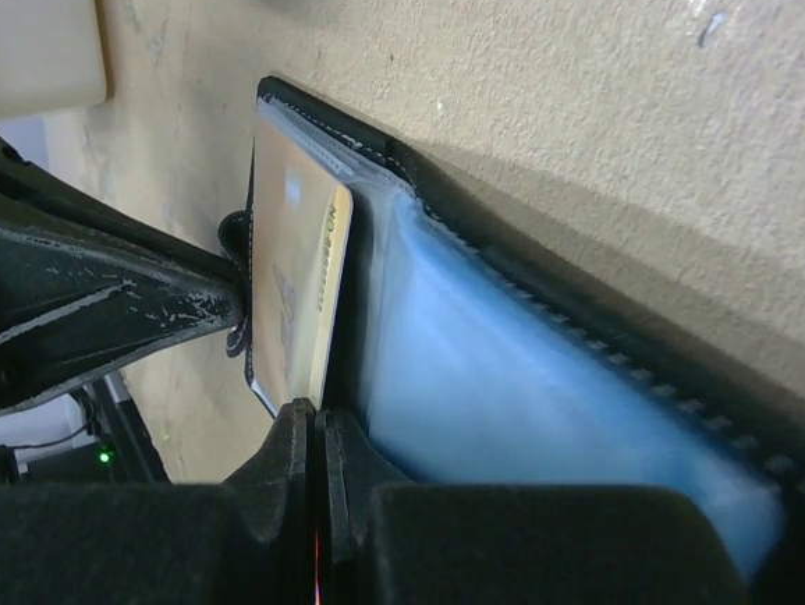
Quick one: depth of the gold card seen at column 301, row 197?
=> 13.7 cm
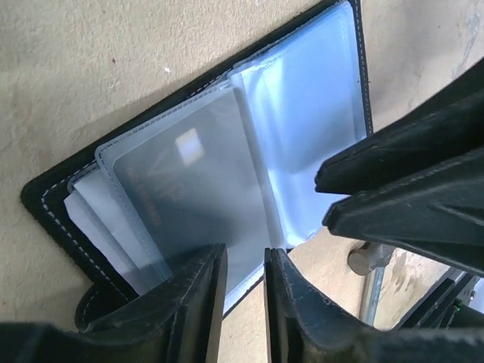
Quick one: depth of the card holder seen at column 279, row 124?
=> 15.0 cm
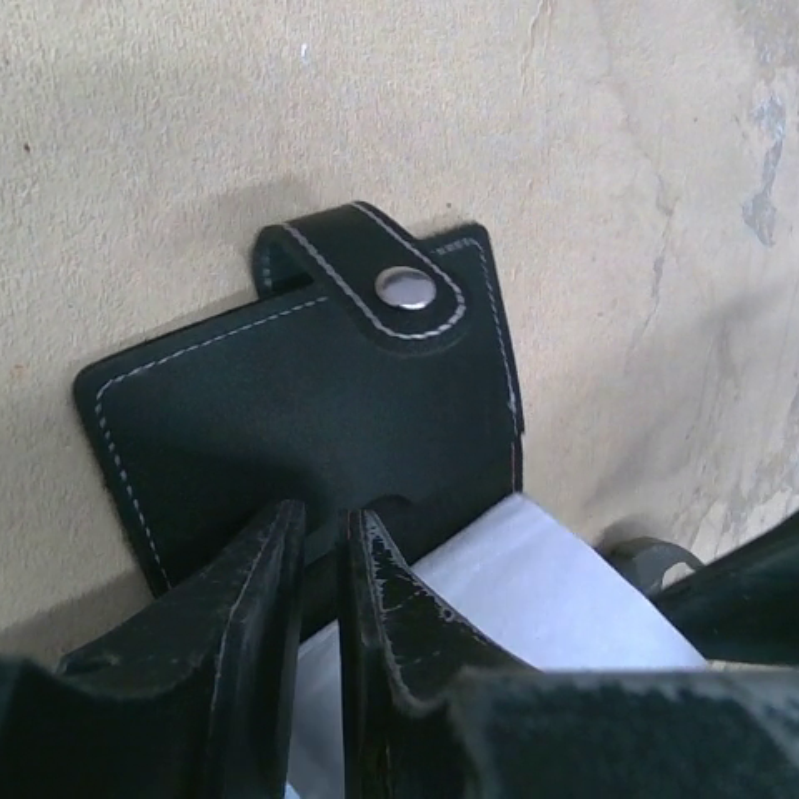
Quick one: depth of the black card holder seen at column 328, row 400?
=> 15.2 cm
